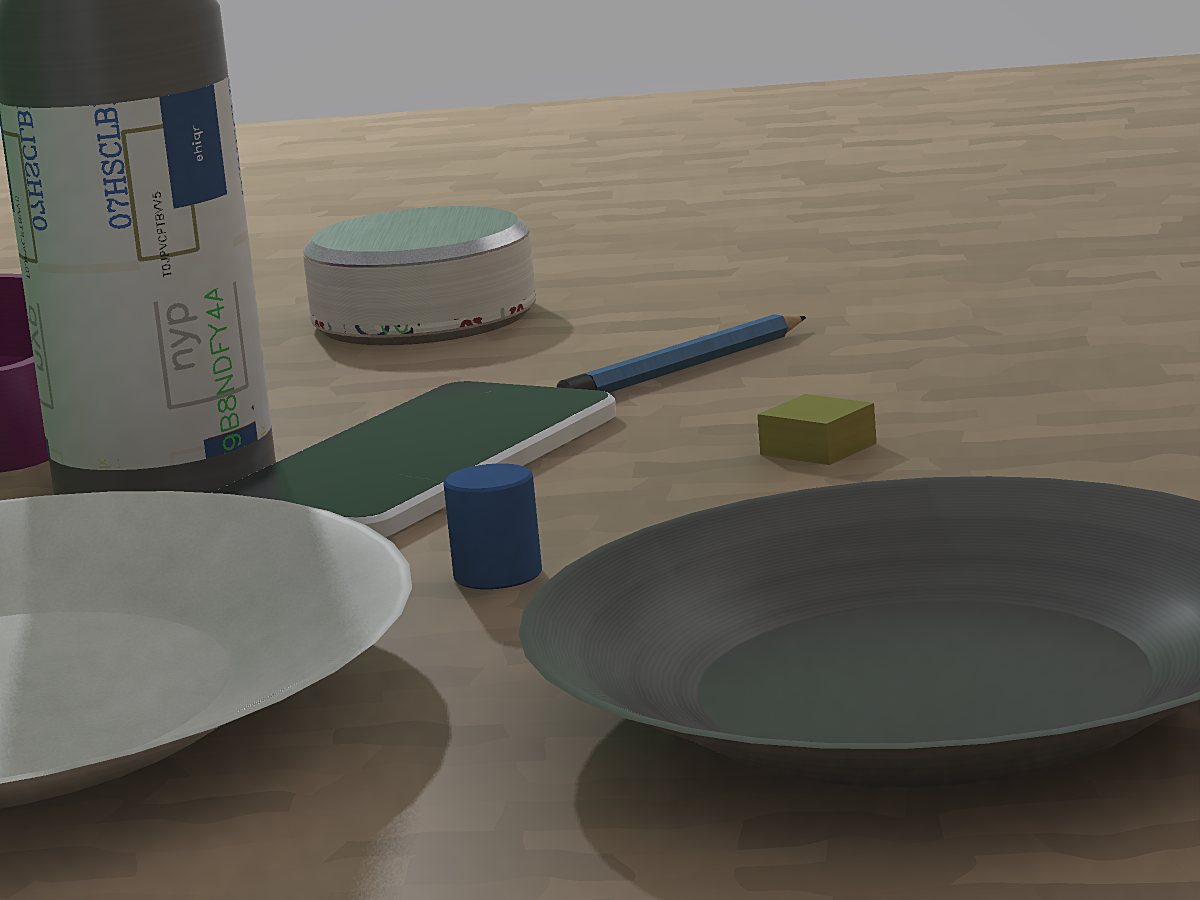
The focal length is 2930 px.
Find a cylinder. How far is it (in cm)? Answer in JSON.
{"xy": [493, 526], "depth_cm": 78.4}
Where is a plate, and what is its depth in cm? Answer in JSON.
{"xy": [890, 626], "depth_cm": 72.3}
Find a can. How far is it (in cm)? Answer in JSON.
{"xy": [419, 275], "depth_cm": 105.4}
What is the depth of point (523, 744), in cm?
67.9
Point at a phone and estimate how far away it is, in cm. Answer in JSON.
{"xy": [425, 447], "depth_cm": 90.0}
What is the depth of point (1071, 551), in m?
0.738
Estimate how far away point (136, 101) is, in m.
0.851
